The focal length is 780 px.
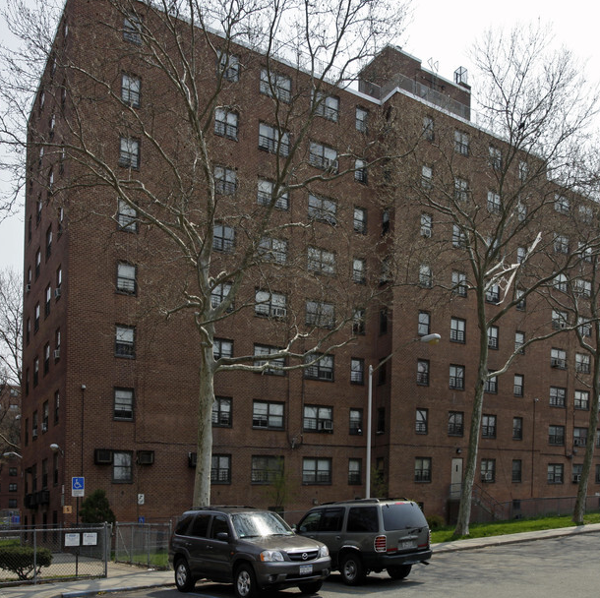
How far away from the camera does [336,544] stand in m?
17.3

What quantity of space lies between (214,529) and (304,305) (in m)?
13.8

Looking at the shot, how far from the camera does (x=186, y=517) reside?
16902mm

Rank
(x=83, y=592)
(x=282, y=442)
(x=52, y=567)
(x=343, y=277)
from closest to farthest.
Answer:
(x=83, y=592) → (x=52, y=567) → (x=343, y=277) → (x=282, y=442)

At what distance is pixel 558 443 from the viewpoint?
50.0m

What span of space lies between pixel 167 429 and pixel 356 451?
11404 millimetres

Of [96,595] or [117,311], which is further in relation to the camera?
[117,311]

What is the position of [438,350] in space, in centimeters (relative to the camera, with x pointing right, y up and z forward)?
(776, -289, 4349)

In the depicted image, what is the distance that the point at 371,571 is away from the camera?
18.0 meters

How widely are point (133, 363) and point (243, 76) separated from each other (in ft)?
42.8

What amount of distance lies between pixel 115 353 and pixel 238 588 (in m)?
20.0

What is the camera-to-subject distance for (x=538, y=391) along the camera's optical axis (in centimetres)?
4907

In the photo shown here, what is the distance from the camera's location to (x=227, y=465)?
36.5 meters

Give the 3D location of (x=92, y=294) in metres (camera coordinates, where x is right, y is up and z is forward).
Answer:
(-8.67, 0.20, 32.98)

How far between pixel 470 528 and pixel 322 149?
20.4 metres

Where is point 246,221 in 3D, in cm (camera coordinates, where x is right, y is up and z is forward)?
(-162, 234, 2354)

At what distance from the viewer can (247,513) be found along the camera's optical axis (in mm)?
16017

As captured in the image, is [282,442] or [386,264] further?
[282,442]

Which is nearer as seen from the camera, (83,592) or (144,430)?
(83,592)

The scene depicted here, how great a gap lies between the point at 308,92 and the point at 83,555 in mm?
14496

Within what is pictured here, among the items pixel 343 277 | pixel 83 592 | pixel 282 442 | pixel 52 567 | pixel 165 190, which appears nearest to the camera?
pixel 83 592

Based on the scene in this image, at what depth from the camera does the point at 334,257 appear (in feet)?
99.5

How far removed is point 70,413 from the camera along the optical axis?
3201cm
